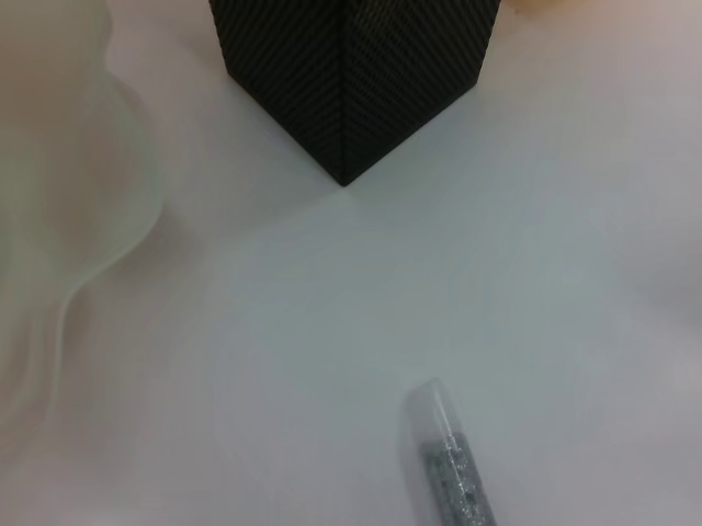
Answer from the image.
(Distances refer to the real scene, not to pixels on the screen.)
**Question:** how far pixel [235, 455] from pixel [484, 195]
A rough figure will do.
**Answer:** 12 cm.

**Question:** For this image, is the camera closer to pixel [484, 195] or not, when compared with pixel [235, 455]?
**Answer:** No.

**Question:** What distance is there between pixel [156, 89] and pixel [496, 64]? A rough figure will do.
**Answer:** 13 cm.

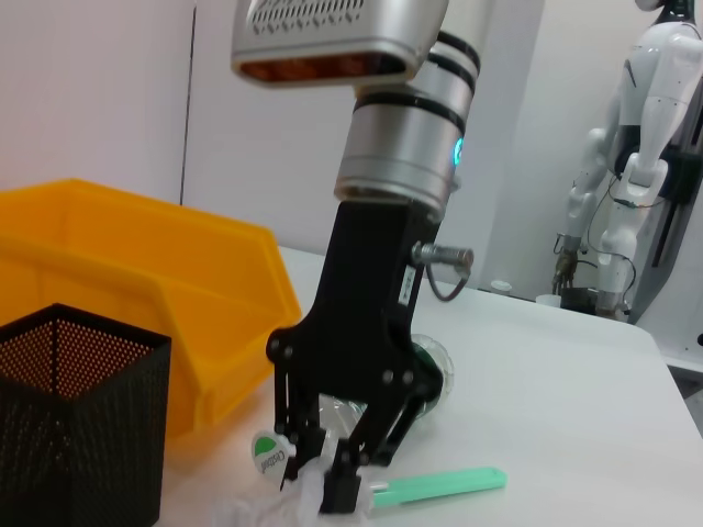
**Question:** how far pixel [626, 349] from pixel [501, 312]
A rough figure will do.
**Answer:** 13 cm.

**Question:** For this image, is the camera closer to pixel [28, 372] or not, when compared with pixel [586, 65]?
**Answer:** Yes.

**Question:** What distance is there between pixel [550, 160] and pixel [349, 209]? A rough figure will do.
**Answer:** 236 cm.

